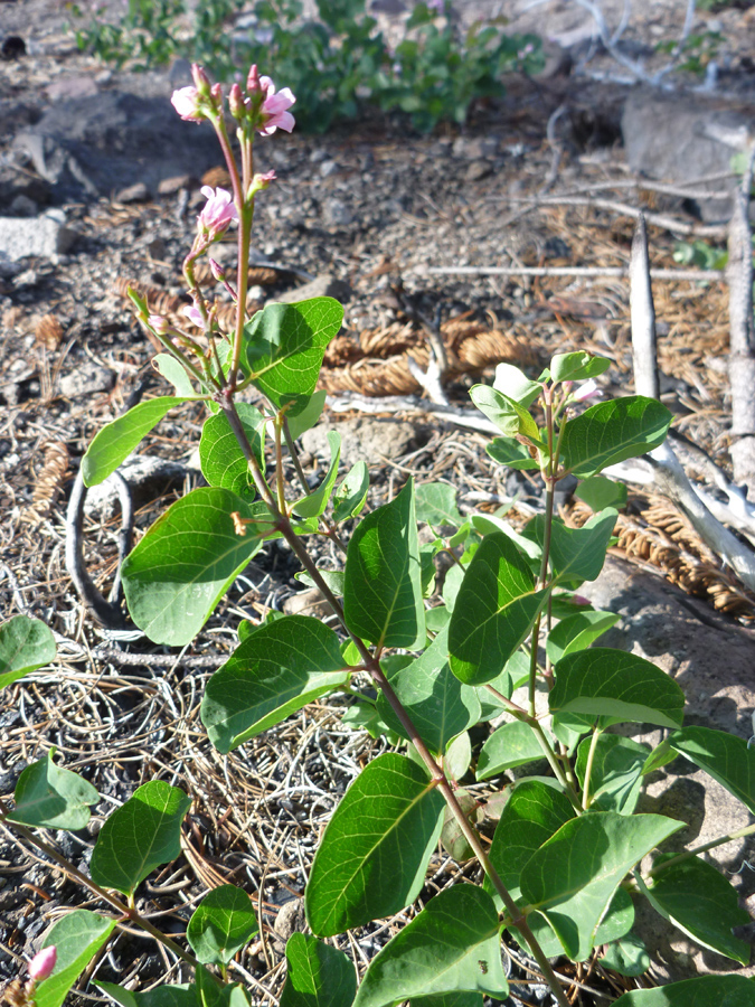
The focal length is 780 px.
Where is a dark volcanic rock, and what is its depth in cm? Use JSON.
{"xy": [114, 144], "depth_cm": 82.4}
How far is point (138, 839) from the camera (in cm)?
22.9
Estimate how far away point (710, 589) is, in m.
0.35
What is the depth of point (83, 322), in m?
0.57
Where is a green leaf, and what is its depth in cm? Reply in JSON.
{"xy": [375, 846], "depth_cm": 19.8}
